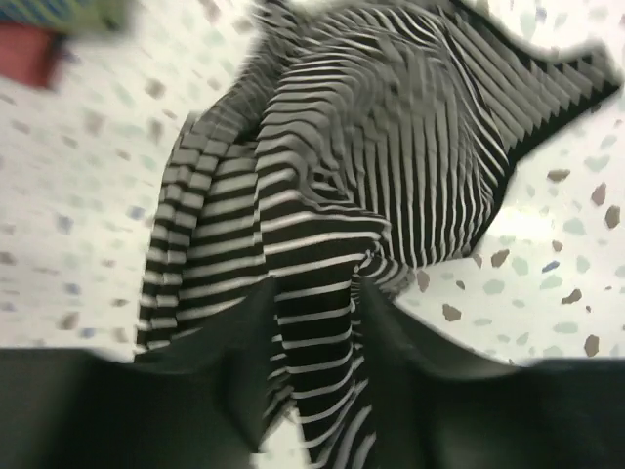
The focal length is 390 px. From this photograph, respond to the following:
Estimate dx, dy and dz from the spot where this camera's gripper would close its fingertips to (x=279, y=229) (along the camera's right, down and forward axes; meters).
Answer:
(-0.015, -0.022, 0.002)

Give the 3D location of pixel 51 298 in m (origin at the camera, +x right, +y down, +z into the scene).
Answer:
(-0.302, 0.065, 0.426)

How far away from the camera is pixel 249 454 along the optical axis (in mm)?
93

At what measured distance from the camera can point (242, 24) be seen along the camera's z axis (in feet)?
1.300

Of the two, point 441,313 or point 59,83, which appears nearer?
point 441,313

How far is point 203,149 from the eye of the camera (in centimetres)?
16.9

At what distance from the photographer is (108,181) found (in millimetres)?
417

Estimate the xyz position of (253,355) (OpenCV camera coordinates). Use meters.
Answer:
(-0.017, 0.029, 0.096)

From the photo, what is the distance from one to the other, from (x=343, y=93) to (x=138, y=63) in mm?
314

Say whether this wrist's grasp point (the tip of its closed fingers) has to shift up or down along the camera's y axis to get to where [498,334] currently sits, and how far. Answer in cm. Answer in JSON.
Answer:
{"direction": "down", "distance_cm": 7.1}

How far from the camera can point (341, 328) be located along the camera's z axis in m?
0.146

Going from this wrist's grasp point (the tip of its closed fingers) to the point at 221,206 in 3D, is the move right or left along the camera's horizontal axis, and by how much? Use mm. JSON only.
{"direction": "left", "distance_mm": 42}

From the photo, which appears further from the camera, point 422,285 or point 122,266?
point 122,266

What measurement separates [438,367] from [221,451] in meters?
0.043

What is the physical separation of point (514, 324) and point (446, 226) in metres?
0.136

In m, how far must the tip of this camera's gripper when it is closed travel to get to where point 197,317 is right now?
0.056

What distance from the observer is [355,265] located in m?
0.151

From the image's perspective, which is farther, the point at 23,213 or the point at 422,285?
the point at 23,213

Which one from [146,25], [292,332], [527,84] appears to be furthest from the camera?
[146,25]

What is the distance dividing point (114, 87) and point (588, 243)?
0.507 m

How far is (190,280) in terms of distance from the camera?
168 millimetres

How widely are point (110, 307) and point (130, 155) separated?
0.545 feet

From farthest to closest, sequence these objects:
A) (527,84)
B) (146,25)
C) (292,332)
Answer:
(146,25)
(527,84)
(292,332)

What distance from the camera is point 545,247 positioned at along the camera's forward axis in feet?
1.166

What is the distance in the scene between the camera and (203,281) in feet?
0.551

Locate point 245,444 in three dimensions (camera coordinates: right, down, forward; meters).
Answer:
(-0.017, 0.046, 0.086)

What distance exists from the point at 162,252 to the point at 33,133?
1.293 ft
